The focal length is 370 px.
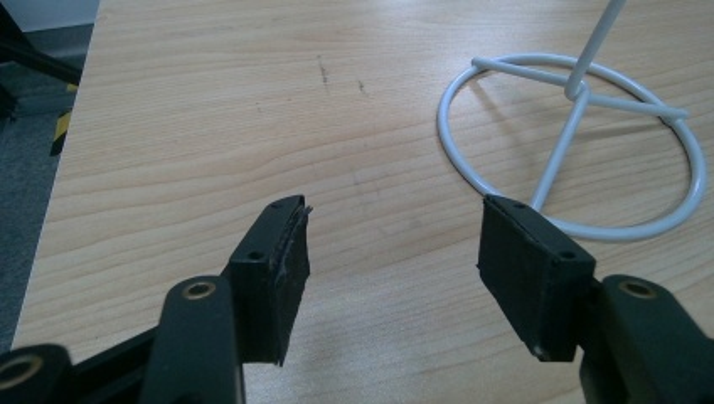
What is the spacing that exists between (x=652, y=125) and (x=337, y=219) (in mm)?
187

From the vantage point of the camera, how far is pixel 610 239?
6.36 inches

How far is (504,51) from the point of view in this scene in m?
0.247

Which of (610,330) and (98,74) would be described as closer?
(610,330)

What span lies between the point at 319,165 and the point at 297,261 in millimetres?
104

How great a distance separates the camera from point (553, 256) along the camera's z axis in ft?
0.236

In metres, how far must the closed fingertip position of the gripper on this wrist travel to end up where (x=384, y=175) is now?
0.075

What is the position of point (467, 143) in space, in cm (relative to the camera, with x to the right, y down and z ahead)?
(6.0, -3.2, 19.8)

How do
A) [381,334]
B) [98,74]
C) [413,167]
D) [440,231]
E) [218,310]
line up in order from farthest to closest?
[98,74], [413,167], [440,231], [381,334], [218,310]

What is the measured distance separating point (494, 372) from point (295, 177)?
0.122 m

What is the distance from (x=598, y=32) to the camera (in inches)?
6.01

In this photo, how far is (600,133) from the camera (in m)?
0.202

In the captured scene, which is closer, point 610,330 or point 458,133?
point 610,330

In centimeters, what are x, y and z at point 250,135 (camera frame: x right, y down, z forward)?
(-5.9, -3.7, 20.1)

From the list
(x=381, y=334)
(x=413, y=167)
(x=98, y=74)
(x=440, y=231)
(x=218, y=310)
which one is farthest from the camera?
(x=98, y=74)

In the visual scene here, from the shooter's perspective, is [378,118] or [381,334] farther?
[378,118]

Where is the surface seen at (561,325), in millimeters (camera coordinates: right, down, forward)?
(42, 25, 75)

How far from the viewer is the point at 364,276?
154 millimetres

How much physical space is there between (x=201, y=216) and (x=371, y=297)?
0.088 metres

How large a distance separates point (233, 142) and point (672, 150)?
9.33 inches

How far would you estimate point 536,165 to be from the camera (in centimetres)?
18.9

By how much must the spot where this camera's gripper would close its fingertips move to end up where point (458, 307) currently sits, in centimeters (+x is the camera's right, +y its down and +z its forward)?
(3.1, 3.5, 3.3)

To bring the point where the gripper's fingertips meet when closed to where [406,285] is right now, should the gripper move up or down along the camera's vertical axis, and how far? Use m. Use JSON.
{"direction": "down", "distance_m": 0.027}

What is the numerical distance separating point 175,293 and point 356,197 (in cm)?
11.8

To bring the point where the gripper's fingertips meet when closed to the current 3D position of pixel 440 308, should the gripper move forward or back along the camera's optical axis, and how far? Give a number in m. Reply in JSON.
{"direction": "forward", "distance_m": 0.033}

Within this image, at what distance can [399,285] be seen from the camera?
0.152 m

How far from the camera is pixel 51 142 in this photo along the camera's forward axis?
102.1 centimetres
